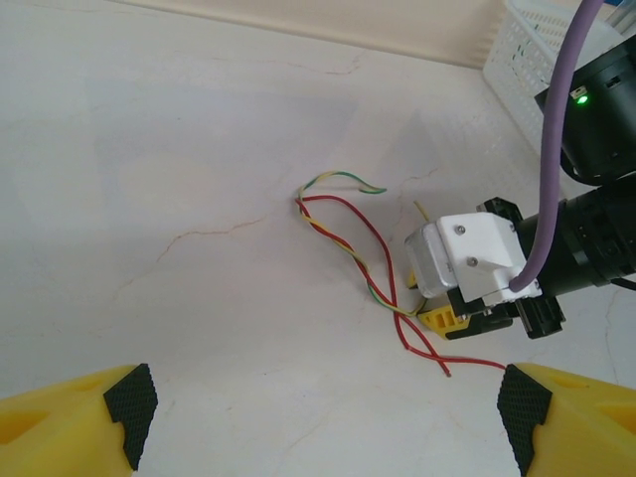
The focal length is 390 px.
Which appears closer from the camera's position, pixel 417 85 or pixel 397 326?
pixel 397 326

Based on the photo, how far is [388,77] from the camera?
517 millimetres

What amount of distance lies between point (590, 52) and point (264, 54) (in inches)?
22.28

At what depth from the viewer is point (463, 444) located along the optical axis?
28.4 cm

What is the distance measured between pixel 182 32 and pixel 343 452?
43.2cm

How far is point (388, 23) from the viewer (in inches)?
21.67

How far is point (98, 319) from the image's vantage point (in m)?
0.244

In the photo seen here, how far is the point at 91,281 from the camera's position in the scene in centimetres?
25.4

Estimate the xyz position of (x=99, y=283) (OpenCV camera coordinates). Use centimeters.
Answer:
(-14.4, 3.0, 25.5)

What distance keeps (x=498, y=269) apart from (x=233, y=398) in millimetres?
180

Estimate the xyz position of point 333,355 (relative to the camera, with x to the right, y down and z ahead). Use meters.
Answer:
(0.011, 0.086, 0.286)

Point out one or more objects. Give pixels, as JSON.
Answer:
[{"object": "red cable", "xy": [387, 250]}, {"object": "yellow-green cable", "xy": [341, 173]}]

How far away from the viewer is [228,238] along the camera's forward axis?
0.307 m

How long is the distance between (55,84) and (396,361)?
361 millimetres

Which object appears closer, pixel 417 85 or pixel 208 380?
pixel 208 380

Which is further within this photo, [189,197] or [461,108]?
[461,108]

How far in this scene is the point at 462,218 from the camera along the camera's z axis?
0.231 meters

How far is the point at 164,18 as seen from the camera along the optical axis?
0.423 metres
